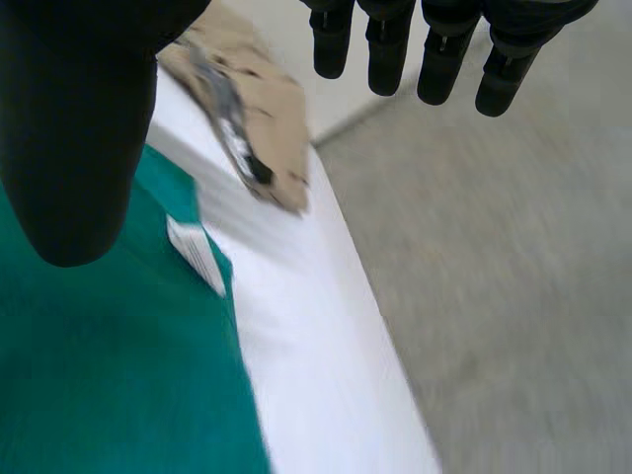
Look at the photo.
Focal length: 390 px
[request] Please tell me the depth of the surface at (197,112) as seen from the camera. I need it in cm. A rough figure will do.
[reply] Depth: 45 cm.
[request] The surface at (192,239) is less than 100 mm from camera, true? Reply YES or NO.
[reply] NO
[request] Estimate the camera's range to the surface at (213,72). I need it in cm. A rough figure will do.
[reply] About 47 cm.
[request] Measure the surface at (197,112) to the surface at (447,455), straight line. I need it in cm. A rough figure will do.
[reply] About 60 cm, straight-line.
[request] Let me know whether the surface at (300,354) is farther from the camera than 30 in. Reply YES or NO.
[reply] NO
